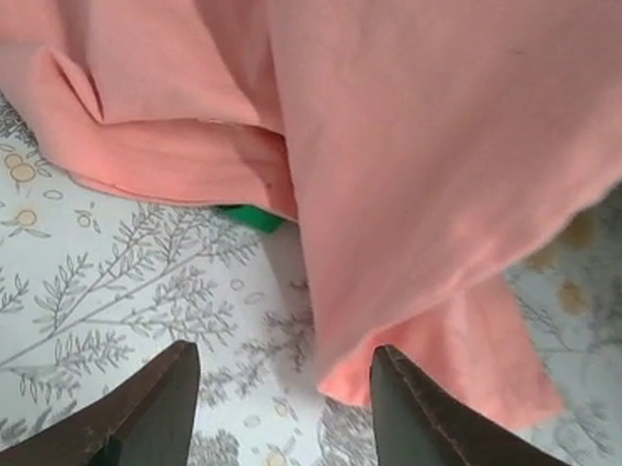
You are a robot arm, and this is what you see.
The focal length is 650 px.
Is the pink cloth at column 474, row 47 within 1.2 inches of the gripper's line of approach?
A: Yes
B: No
B
From the fingertips, how far forward (along the gripper axis) is the pink cloth at column 474, row 47?
A: 28.4 inches
B: 16.1 inches
C: 9.1 inches
D: 5.2 inches
D
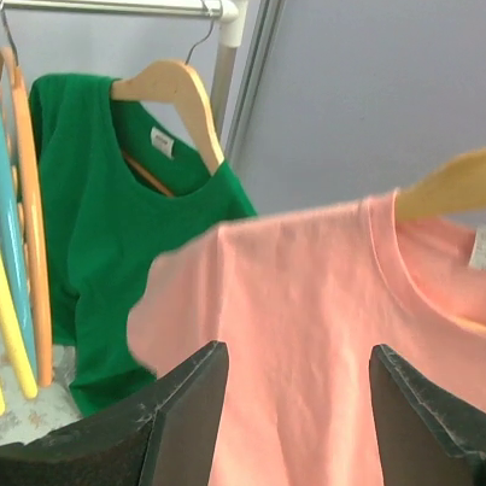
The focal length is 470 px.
From the fingertips, how far forward (along the gripper axis) is the sleeve at column 174, row 318?
A: 13.4 inches
B: 7.7 inches
B
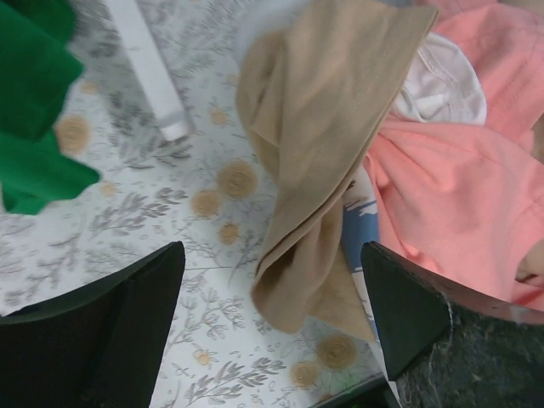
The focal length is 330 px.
From the fingertips, how far forward (along the gripper axis) is the tan garment at column 321, row 80?
A: 6.5 inches
B: 4.0 inches
B
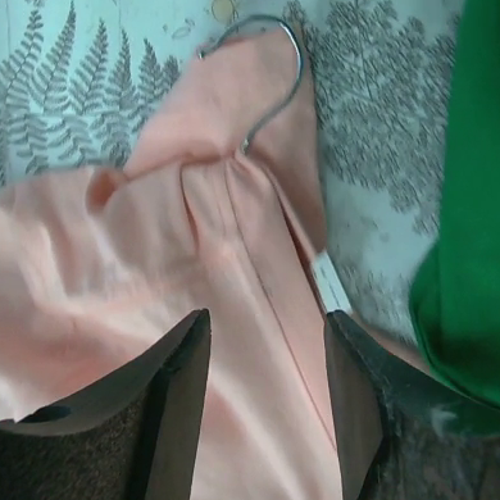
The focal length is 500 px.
From the fingertips, how far forward (along the gripper axis) is the silver metal hook at column 281, row 22?
A: 4.6 inches
B: 10.1 inches
A
